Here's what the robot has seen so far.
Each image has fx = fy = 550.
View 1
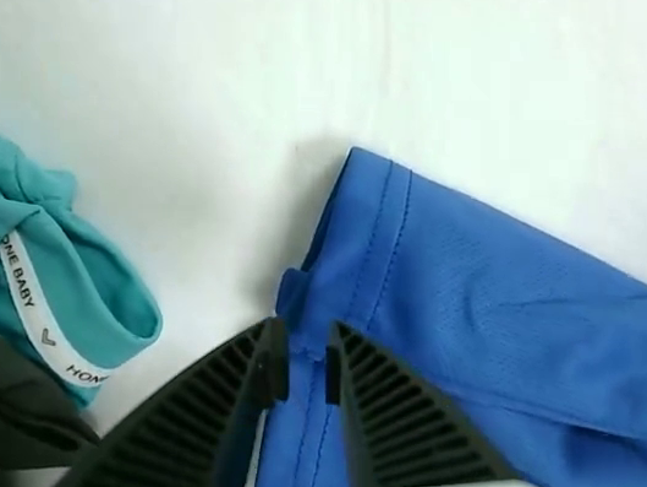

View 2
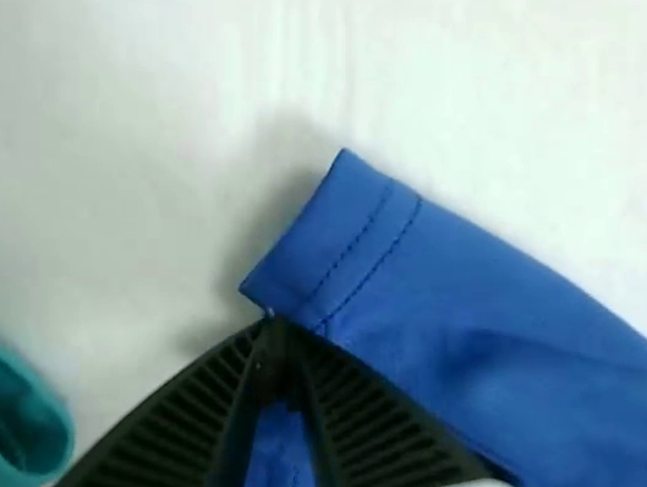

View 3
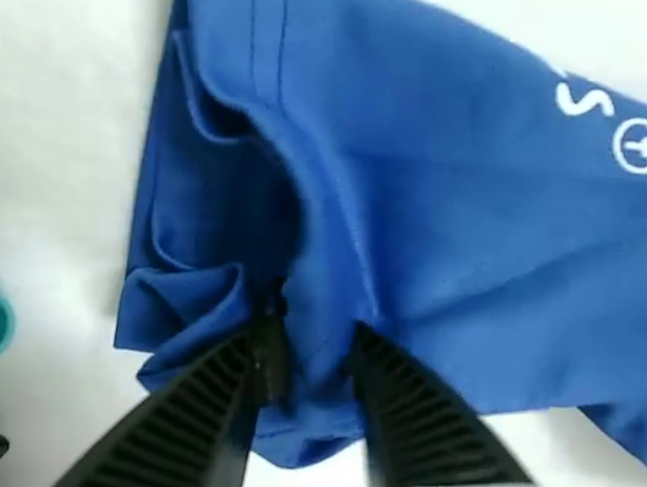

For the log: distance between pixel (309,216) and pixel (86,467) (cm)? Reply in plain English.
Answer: Going straight from pixel (309,216) to pixel (86,467) covers 6.2 centimetres.
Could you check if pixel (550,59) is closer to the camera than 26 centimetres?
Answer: Yes.
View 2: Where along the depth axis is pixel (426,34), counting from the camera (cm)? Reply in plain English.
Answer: In camera coordinates, pixel (426,34) has a depth of 11.2 centimetres.
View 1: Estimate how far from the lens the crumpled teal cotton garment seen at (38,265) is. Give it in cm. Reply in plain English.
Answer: From where the picture was taken, the crumpled teal cotton garment seen at (38,265) is about 15.5 centimetres away.
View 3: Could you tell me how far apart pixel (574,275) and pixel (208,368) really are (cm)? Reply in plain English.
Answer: The actual distance between pixel (574,275) and pixel (208,368) is close to 8.9 centimetres.
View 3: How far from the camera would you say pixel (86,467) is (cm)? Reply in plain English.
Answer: Relative to the camera, pixel (86,467) sits at a depth of 8.1 centimetres.
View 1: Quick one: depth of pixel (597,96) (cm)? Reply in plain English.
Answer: From the look of it, pixel (597,96) is 15.9 centimetres from the camera.
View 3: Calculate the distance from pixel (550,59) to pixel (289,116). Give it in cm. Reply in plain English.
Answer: The 3D distance between pixel (550,59) and pixel (289,116) comes to 5.7 centimetres.
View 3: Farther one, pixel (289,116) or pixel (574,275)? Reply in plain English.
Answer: Of the pair pixel (289,116) and pixel (574,275), the one farther out is pixel (574,275).
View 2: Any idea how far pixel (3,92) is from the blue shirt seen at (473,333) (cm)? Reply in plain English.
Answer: Measured in 3D, the distance from pixel (3,92) to the blue shirt seen at (473,333) is 11.5 centimetres.
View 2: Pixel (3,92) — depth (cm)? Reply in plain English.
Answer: Seen from the camera, pixel (3,92) lies at a depth of 11.4 centimetres.
